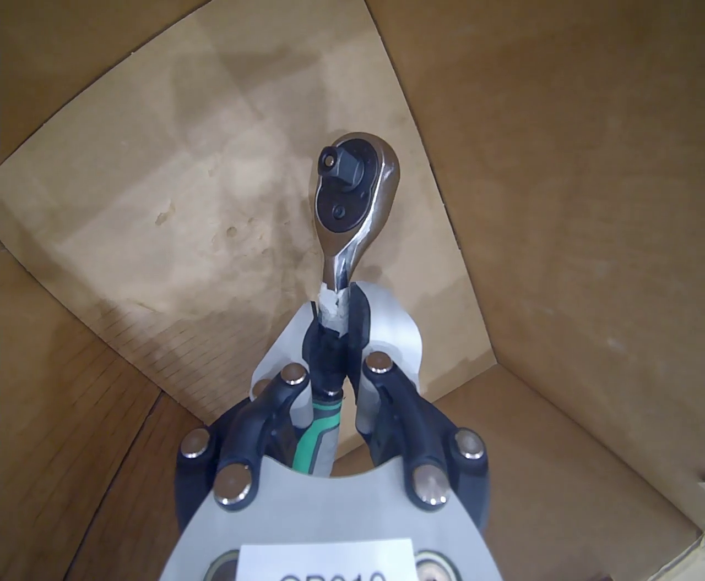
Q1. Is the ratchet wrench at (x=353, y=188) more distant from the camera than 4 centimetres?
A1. Yes.

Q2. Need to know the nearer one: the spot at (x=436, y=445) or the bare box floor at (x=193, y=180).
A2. Looking at the spot at (x=436, y=445) and the bare box floor at (x=193, y=180), what sits nearer the lens is the spot at (x=436, y=445).

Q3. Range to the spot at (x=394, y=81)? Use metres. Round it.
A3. Looking through the camera, the spot at (x=394, y=81) is about 0.14 metres away.

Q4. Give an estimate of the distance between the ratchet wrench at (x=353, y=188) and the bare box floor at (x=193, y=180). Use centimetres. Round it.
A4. Taking depth into account, the ratchet wrench at (x=353, y=188) and the bare box floor at (x=193, y=180) are 9 centimetres apart.

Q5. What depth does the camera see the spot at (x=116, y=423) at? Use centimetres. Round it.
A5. From the viewpoint of this photo, the spot at (x=116, y=423) is 14 centimetres away.

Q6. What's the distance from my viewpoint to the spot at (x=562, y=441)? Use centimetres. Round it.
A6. The spot at (x=562, y=441) lies at roughly 17 centimetres from the camera.

